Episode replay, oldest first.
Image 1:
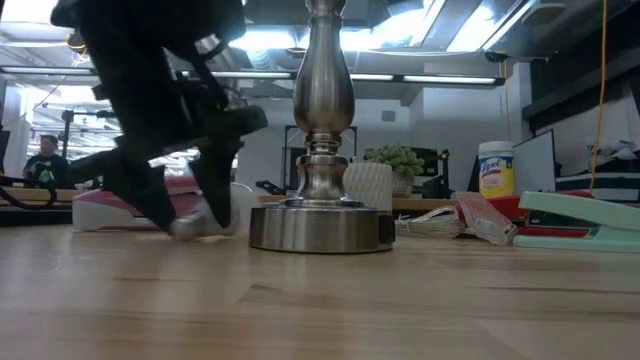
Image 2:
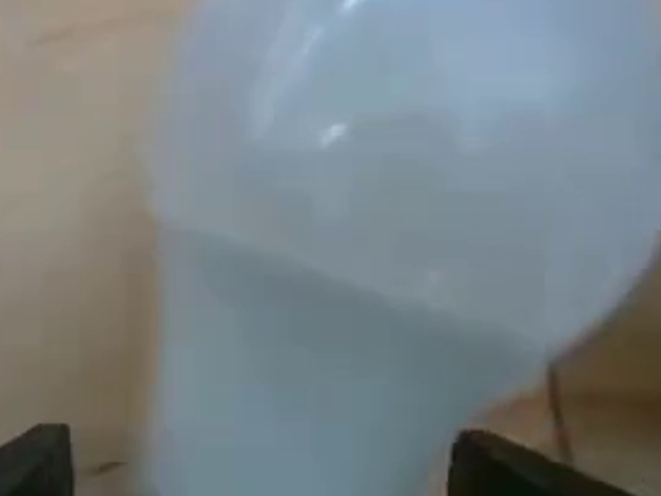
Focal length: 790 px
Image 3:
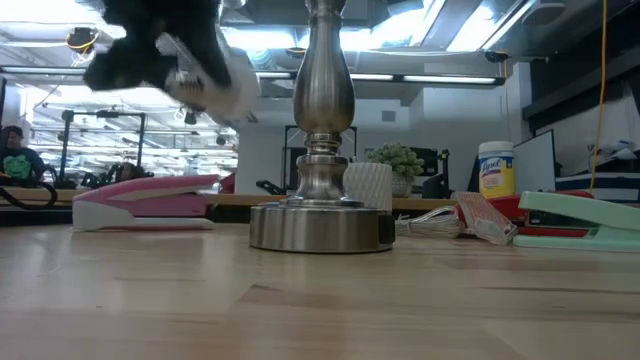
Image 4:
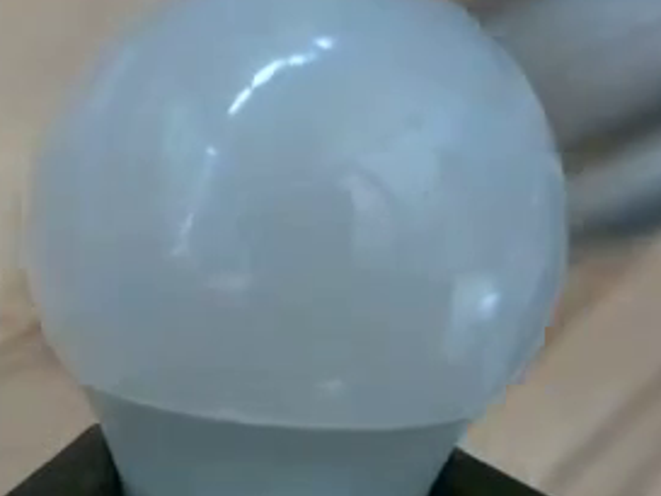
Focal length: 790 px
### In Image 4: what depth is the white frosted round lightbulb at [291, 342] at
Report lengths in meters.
Around 0.070 meters

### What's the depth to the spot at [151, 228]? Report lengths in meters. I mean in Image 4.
Around 0.069 meters

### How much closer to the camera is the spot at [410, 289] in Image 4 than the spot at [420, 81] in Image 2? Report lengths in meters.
0.057 meters

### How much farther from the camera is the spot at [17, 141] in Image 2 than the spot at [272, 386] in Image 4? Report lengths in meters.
0.036 meters

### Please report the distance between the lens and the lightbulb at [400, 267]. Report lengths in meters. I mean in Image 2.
Around 0.124 meters

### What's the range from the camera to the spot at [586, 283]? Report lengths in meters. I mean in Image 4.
Around 0.397 meters

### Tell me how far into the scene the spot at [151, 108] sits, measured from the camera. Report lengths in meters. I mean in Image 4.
Around 0.071 meters

